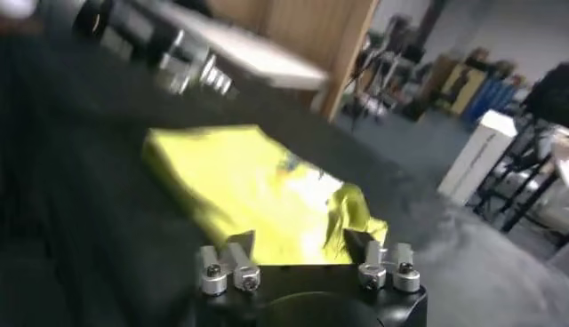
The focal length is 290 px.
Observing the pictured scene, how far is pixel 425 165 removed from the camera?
3460 millimetres

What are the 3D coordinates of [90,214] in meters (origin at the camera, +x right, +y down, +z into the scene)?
(-0.216, 0.051, 0.322)

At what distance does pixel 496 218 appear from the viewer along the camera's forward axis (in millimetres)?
2661

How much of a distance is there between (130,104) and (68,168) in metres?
0.250

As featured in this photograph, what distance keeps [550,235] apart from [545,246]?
0.280 meters

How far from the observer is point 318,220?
1.245ft

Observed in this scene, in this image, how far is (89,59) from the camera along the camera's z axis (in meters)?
0.744

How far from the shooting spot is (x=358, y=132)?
12.462ft

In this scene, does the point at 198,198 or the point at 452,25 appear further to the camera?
the point at 452,25

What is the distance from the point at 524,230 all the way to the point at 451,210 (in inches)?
109.43

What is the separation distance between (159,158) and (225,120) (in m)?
0.285

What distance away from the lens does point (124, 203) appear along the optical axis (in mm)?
348

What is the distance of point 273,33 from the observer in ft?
6.050

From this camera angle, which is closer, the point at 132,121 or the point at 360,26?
the point at 132,121

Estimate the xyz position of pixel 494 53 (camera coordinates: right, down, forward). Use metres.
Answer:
(4.598, -2.513, 6.363)

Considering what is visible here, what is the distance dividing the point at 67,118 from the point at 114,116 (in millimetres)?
71

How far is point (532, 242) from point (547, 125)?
1.297 m

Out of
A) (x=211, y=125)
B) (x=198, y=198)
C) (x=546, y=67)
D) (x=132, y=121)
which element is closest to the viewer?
(x=198, y=198)

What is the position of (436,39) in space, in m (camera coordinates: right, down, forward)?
(3.632, -3.084, 6.958)

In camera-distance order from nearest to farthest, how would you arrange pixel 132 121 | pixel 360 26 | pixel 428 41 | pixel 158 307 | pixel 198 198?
pixel 158 307
pixel 198 198
pixel 132 121
pixel 360 26
pixel 428 41

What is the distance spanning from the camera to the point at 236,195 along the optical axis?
37.0 cm

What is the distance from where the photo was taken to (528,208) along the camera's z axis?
1.831 metres

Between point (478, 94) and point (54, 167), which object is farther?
point (478, 94)
